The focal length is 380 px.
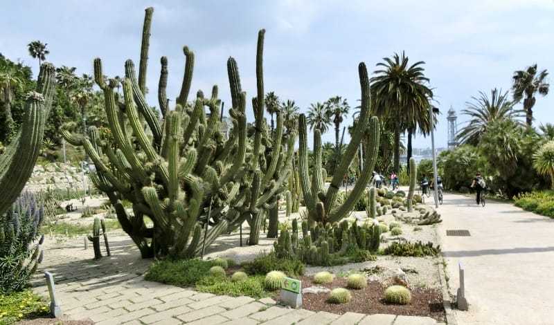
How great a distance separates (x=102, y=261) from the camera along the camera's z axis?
938 cm

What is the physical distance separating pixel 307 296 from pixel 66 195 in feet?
93.8

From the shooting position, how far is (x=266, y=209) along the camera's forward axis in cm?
1059

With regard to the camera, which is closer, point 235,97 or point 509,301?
point 509,301

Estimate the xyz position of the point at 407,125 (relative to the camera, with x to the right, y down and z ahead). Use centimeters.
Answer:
(1278, -363, 3731)

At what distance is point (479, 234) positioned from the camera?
1100cm

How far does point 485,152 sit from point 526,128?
2.90m

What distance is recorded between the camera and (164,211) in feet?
25.7

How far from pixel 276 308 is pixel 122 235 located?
997 cm

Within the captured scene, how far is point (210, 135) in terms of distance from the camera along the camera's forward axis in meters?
8.44

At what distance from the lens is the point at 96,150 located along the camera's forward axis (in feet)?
28.6

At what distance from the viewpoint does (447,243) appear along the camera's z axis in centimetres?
992

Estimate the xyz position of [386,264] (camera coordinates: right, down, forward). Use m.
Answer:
(2.24, 2.10, 7.84)

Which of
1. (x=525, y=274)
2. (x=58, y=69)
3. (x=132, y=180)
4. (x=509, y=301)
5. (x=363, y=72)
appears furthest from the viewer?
(x=58, y=69)

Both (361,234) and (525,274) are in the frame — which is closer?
(525,274)

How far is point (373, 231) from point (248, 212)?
3.15m

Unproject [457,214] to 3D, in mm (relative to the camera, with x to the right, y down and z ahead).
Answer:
(7480, 2139, 15805)

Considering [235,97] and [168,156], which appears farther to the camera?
[235,97]

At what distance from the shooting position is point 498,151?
66.7 feet

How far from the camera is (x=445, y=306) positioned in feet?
17.0

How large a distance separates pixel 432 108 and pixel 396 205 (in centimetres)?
535

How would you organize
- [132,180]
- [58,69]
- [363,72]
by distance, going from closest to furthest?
[132,180] < [363,72] < [58,69]

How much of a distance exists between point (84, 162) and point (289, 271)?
1658 inches
